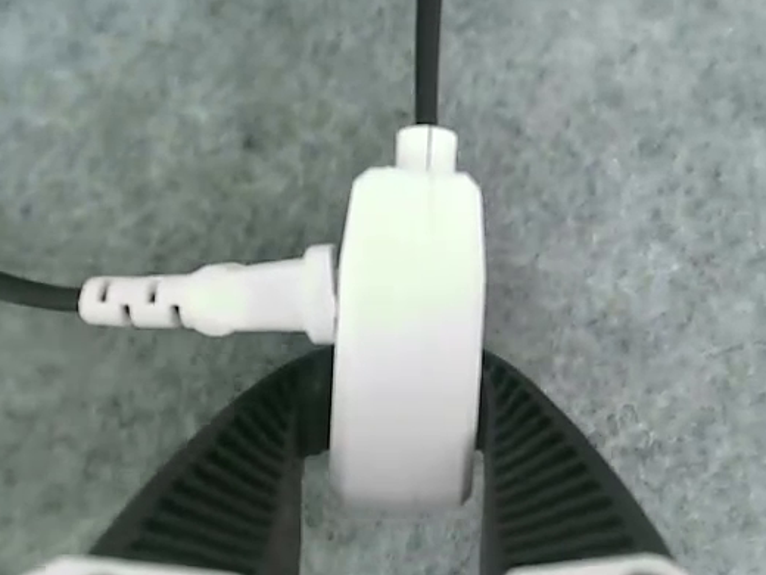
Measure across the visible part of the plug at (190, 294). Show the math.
Actual size ~ 3.6 cm
Edges: (81, 294), (333, 294)
Apparent size = 333 - 81 = 252 px
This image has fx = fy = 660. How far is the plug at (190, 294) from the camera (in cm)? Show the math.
Distance = focal length * actual size / apparent size = 660 * 3.6 / 252 = 9.4 cm
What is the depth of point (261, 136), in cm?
10.9
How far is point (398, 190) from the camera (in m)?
0.094
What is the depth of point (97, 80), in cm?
10.3
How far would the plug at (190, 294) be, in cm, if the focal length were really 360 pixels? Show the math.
Distance = focal length * actual size / apparent size = 360 * 3.6 / 252 = 5.1 cm
